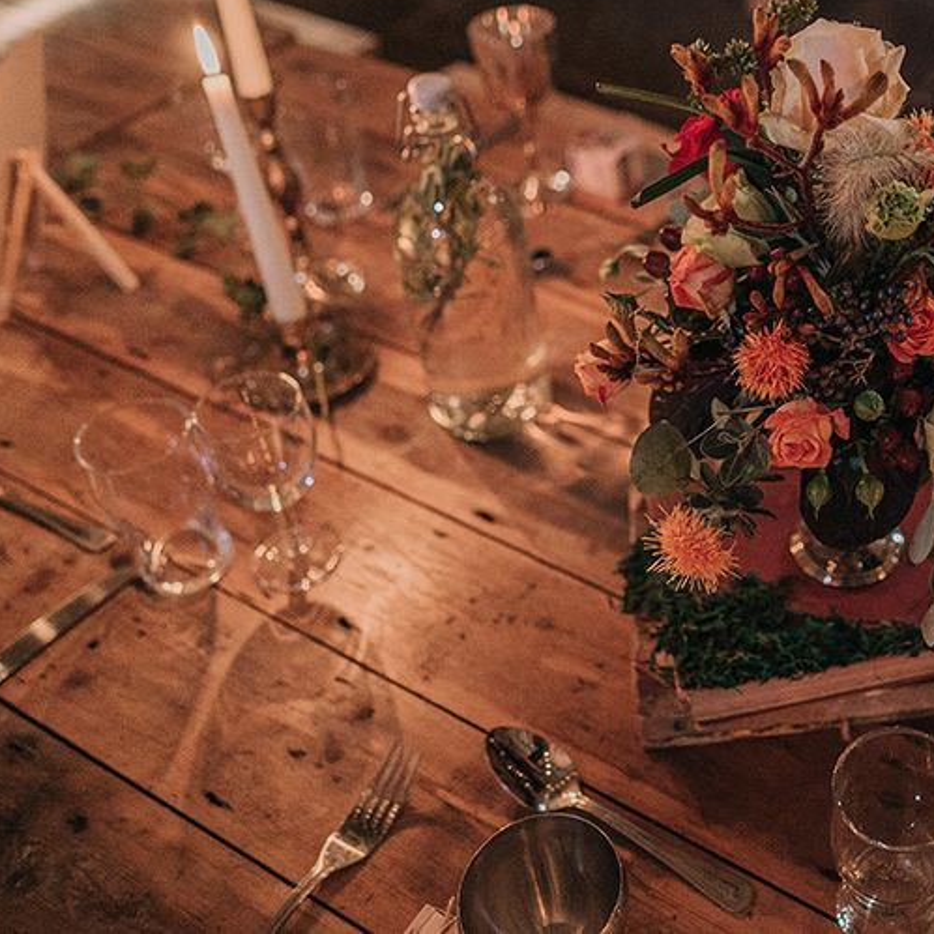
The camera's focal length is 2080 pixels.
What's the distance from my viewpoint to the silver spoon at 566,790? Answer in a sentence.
The camera is separated from the silver spoon at 566,790 by 119.1 centimeters.
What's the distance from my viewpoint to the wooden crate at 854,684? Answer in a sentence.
The camera is separated from the wooden crate at 854,684 by 122.2 centimeters.
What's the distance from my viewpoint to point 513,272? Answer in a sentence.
The camera is separated from point 513,272 by 141.0 centimeters.
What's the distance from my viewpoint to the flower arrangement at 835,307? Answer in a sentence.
The camera is separated from the flower arrangement at 835,307 by 108.0 centimeters.
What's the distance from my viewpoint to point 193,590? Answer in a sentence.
The camera is separated from point 193,590 by 133.2 centimeters.
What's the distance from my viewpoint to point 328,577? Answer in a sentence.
The camera is separated from point 328,577 by 133.7 centimeters.
